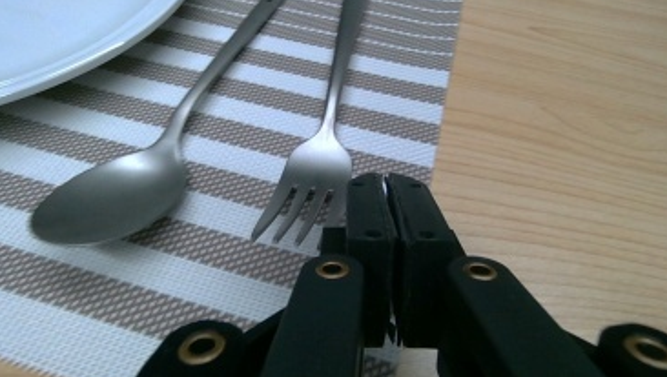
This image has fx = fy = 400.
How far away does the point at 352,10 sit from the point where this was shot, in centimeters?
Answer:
The distance from the camera to the point at 352,10 is 19.5 centimeters.
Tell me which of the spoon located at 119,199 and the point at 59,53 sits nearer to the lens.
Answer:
Checking the spoon located at 119,199 against the point at 59,53, the one with less depth is the spoon located at 119,199.
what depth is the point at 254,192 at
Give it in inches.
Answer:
The range from the camera to the point at 254,192 is 5.3 inches.
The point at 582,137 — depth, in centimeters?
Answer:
Seen from the camera, the point at 582,137 lies at a depth of 15.4 centimeters.
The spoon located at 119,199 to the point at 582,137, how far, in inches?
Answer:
The distance separating the spoon located at 119,199 and the point at 582,137 is roughly 6.7 inches.
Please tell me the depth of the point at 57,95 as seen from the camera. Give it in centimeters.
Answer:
The distance from the camera to the point at 57,95 is 15.7 centimeters.
